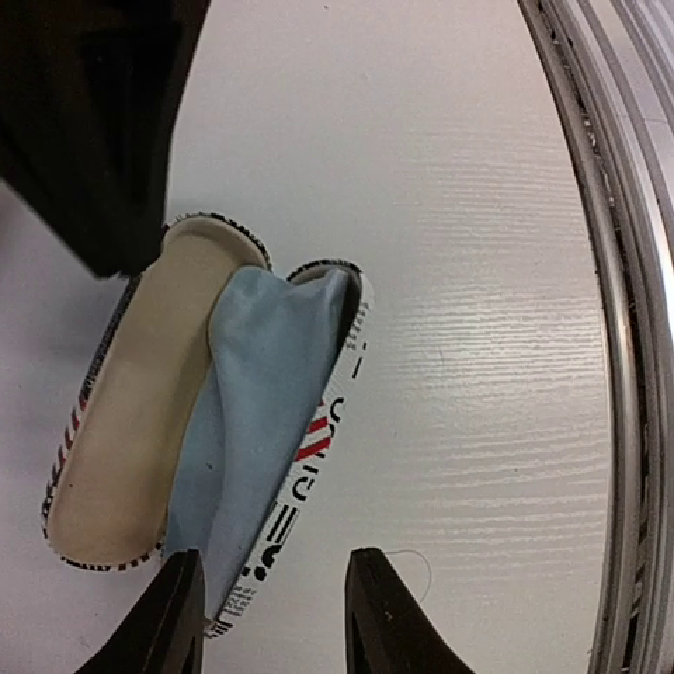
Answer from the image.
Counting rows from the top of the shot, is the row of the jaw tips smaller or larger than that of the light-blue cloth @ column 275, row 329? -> Larger.
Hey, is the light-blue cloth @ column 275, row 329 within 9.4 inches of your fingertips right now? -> Yes.
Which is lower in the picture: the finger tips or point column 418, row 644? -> Point column 418, row 644.
